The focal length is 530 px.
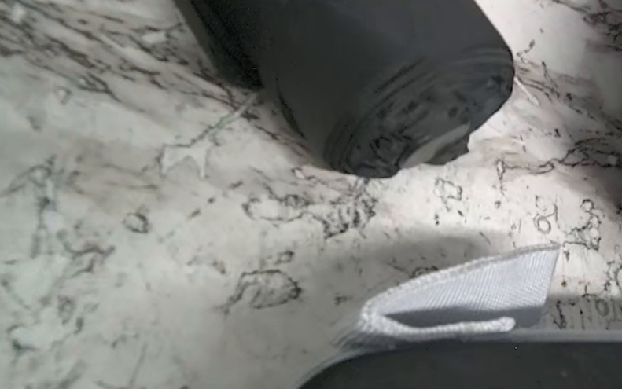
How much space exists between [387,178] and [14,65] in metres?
0.073

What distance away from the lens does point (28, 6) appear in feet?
0.452

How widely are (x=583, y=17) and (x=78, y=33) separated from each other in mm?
160

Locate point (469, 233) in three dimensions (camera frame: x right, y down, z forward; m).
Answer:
(0.041, 0.009, 0.136)

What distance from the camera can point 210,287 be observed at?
0.386 ft

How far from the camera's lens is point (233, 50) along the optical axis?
0.135 meters

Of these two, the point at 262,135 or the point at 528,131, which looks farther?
the point at 528,131

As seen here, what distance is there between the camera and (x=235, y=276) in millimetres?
119

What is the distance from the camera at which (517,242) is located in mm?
138

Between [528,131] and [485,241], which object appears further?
[528,131]

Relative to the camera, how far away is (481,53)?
119 millimetres

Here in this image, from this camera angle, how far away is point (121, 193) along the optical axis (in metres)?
0.123

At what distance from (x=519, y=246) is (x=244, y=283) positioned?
72mm

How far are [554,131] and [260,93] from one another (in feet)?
0.293

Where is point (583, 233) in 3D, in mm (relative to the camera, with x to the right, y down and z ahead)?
(81, 10, 145)

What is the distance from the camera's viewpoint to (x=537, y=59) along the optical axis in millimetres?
173

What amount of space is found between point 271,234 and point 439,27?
0.182 ft

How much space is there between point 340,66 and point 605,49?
13.1cm

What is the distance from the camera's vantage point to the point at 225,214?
0.125 meters

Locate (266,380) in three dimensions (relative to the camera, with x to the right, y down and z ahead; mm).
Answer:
(-8, 35, 111)
